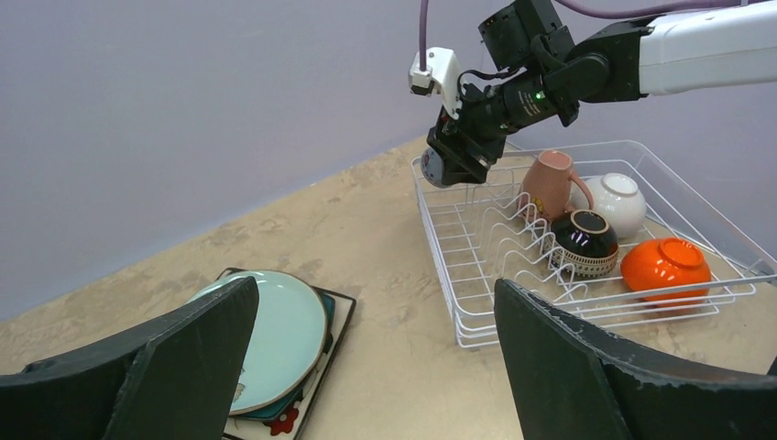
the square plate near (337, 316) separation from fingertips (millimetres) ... 399
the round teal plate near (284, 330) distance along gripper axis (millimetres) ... 149
